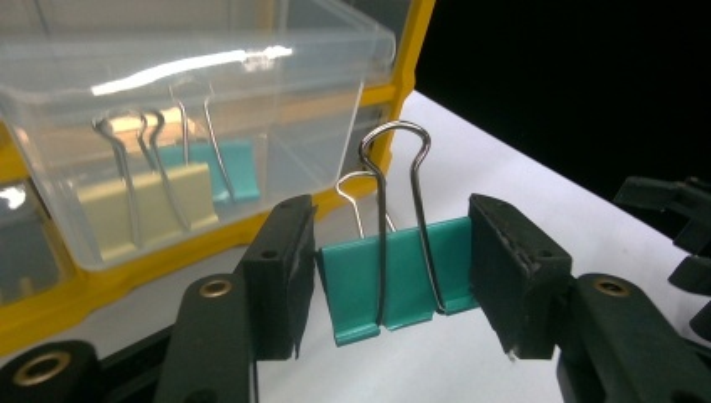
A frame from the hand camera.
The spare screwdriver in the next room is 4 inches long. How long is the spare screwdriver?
4 inches
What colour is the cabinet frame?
The cabinet frame is yellow.
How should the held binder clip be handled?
Keep a steady grip on both ends of its body and avoid knocking its wire handles against the drawer.
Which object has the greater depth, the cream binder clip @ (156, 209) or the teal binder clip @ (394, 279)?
the cream binder clip
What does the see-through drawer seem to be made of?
It seems to be made of clear plastic.
